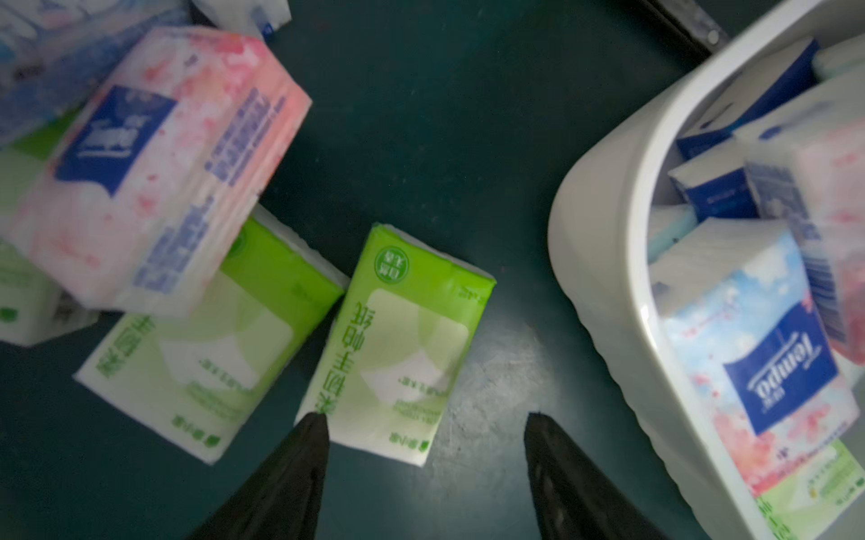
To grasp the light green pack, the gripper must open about 50 millimetres.
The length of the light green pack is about 74 millimetres.
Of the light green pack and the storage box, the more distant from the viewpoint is the light green pack.
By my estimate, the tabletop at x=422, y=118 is 129 millimetres from the camera.
